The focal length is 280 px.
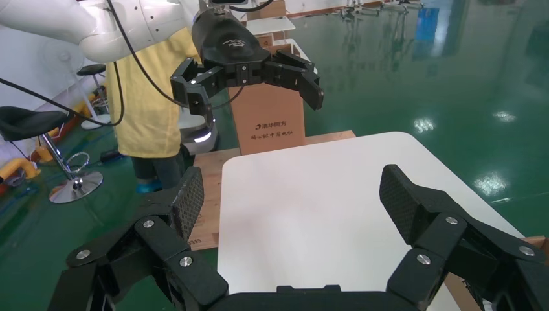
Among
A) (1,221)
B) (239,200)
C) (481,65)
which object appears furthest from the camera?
(481,65)

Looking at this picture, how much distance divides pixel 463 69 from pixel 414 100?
0.97 meters

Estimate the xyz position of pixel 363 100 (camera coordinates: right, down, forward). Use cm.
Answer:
(81.6, -54.2, 264.0)

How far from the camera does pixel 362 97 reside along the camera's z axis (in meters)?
2.69

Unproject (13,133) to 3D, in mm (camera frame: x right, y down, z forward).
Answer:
(-1803, -170, 1917)

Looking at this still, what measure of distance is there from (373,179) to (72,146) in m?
3.15

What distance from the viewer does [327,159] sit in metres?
0.80

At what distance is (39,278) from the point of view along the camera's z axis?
1.59 m

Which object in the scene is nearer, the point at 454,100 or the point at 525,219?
the point at 525,219

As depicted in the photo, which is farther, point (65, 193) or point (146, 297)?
point (65, 193)

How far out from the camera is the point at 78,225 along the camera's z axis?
1.92m

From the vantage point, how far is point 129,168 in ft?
8.10

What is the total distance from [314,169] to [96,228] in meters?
1.79

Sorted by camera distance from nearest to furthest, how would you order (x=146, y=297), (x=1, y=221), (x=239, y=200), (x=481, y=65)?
1. (x=239, y=200)
2. (x=146, y=297)
3. (x=1, y=221)
4. (x=481, y=65)

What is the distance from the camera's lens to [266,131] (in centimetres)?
160.2

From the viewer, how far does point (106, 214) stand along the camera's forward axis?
6.559 feet

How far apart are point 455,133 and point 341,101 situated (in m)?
0.98

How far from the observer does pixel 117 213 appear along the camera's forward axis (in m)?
2.00

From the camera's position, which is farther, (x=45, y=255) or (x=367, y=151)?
(x=45, y=255)

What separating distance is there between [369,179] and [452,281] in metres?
0.30

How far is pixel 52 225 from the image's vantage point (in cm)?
192.5

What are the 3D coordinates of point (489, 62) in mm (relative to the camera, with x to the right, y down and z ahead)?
(2330, -1050, 3052)

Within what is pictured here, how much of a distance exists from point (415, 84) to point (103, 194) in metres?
2.98
